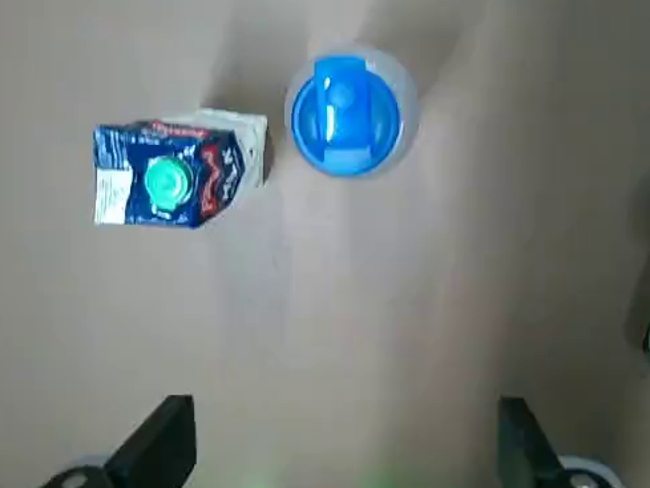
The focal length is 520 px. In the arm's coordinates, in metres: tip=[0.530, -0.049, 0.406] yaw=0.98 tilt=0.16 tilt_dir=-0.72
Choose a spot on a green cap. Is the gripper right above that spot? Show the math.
Green cap: at (166, 176)
Spot straight below the gripper: (383, 176)
Offset right in the picture ≈ -0.147 m
Offset up in the picture ≈ 0.035 m
Picture right, in the arm's axes = (cos(yaw), sin(yaw)) = (cos(0.98), sin(0.98)) = (0.557, 0.830)
Picture up, in the arm's axes = (-sin(yaw), cos(yaw)) = (-0.830, 0.557)
Move = offset right * picture right + offset up * picture up = -0.147 * (0.557, 0.830) + 0.035 * (-0.830, 0.557) = (-0.111, -0.103) m
Goal = tip + move = (0.530, -0.049) + (-0.111, -0.103) = (0.419, -0.152) m
Distance to move = sqrt((-0.111)^2 + (-0.103)^2) = 0.151 m
Lined up (within 0.02 m)? 0.151 >= 0.02, so no
